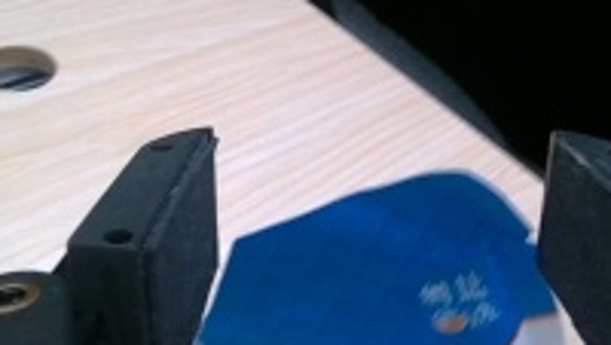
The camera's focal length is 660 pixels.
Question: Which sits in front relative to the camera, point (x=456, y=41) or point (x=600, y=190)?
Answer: Point (x=600, y=190).

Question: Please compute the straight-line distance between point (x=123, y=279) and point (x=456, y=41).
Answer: 120.8 cm.

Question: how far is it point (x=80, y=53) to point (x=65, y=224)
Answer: 15.7 cm.

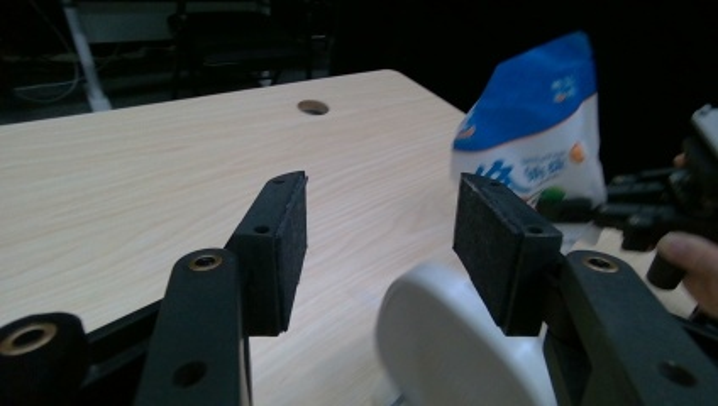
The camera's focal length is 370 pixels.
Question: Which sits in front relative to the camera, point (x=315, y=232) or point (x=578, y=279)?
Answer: Point (x=578, y=279).

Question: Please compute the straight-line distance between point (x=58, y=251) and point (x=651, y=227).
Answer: 47.1 cm.

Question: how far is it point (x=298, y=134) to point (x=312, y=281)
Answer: 24.4 cm.

